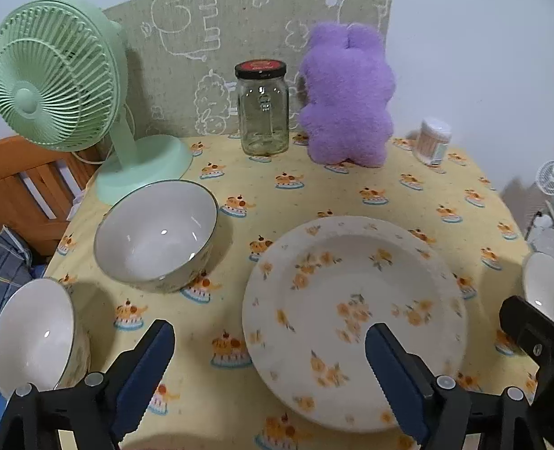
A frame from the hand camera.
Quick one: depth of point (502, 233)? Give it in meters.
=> 0.309 meters or so.
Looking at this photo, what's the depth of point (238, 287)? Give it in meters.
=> Its depth is about 0.266 meters.
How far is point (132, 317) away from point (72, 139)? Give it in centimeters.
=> Approximately 22.0 centimeters.
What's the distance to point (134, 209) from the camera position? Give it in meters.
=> That's 0.264 meters.
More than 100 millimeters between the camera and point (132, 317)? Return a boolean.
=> true
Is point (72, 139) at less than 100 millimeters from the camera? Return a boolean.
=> false
